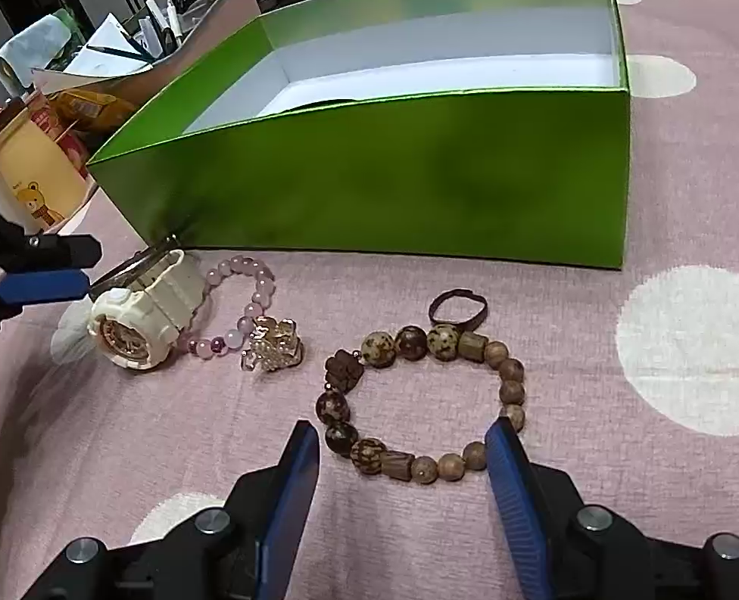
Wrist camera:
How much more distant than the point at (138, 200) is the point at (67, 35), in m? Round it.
about 0.29 m
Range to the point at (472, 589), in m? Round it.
about 0.11 m
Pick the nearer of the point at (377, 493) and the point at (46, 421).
the point at (377, 493)
